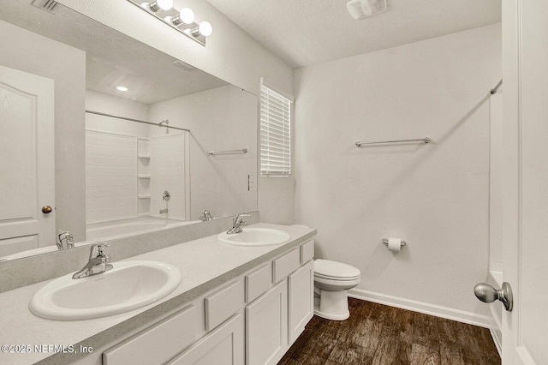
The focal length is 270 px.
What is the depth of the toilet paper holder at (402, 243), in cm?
251.6
